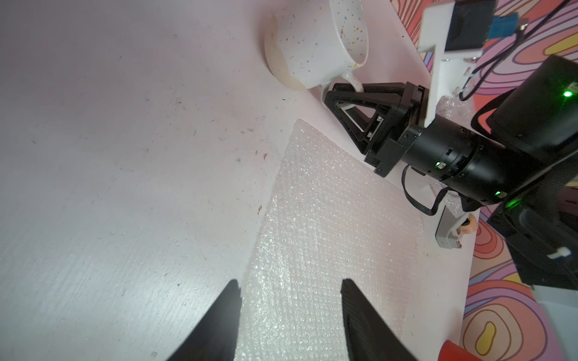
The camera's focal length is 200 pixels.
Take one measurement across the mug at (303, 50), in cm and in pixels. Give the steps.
Real span ≈ 12.0 cm
Edges: (265, 50), (368, 50)
Span in the image = 368 - 265 = 103 px
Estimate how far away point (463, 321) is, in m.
0.65
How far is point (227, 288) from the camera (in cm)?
8.9
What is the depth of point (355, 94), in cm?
23.2
